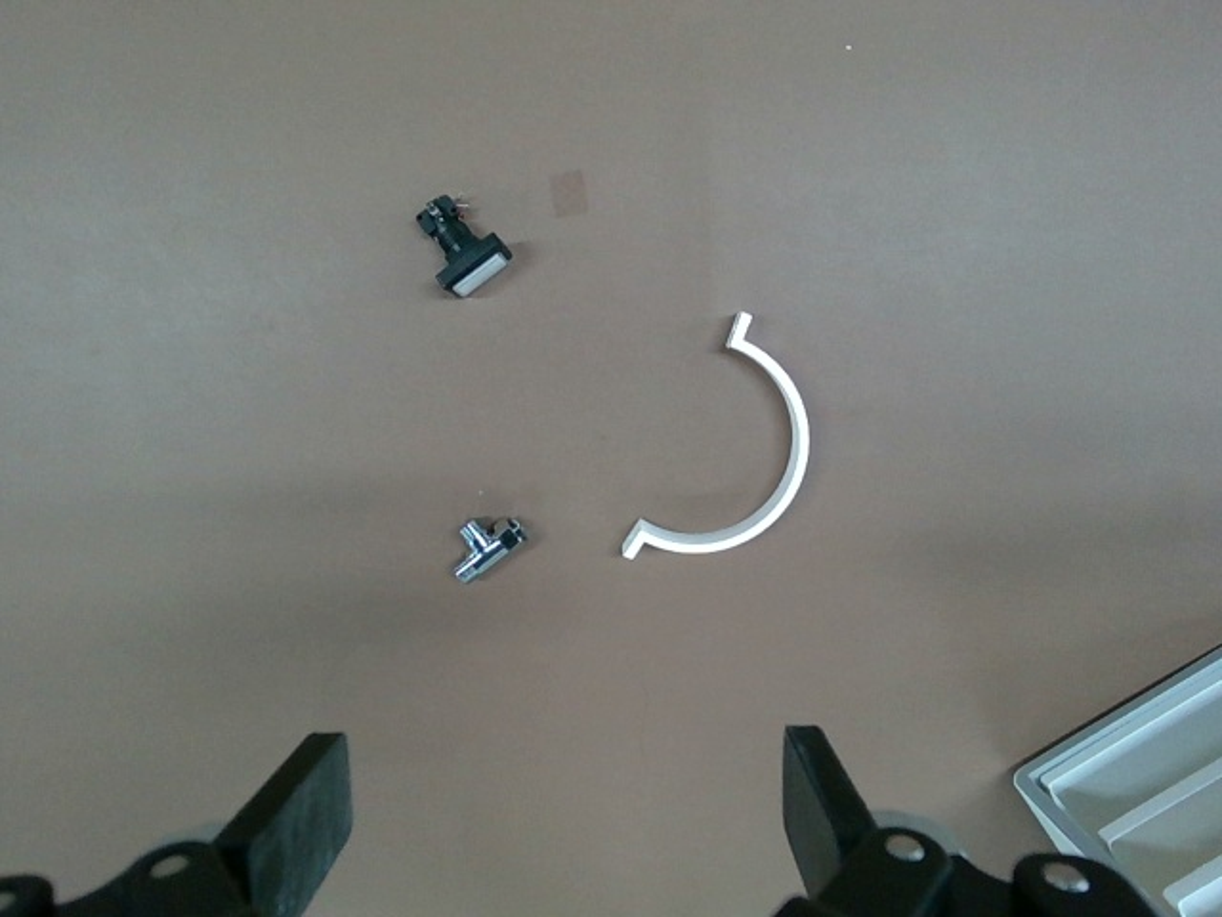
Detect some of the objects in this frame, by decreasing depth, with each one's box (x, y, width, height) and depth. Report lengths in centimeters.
1. gray plastic tray: [1014, 648, 208, 269], 56.2 cm
2. metal tee fitting: [454, 518, 73, 65], 54.6 cm

